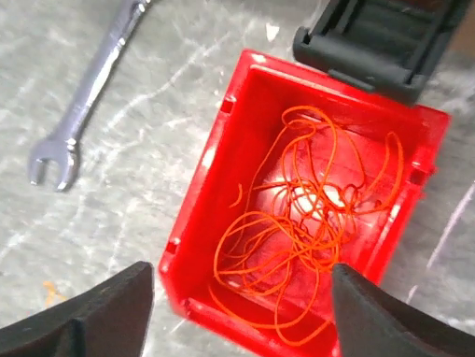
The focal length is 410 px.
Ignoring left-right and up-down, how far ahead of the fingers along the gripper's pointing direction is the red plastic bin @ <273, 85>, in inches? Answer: 5 inches more.
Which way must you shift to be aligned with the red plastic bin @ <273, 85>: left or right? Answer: For the red plastic bin @ <273, 85>, it's right.
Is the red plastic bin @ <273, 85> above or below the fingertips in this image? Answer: The red plastic bin @ <273, 85> appears above the fingertips in the image.
